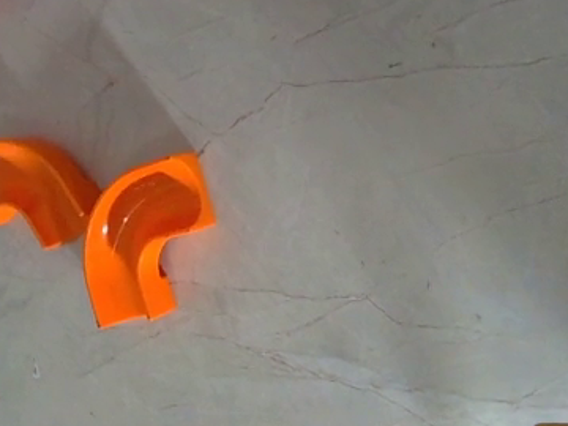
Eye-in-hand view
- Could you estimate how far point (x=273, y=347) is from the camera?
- Around 25.7 cm.
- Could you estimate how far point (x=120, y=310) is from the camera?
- Around 27.3 cm.
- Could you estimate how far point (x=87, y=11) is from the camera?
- Around 26.9 cm.
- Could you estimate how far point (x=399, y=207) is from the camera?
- Around 22.5 cm.
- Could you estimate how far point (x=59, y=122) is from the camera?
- Around 28.6 cm.
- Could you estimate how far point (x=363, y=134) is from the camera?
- Around 22.7 cm.
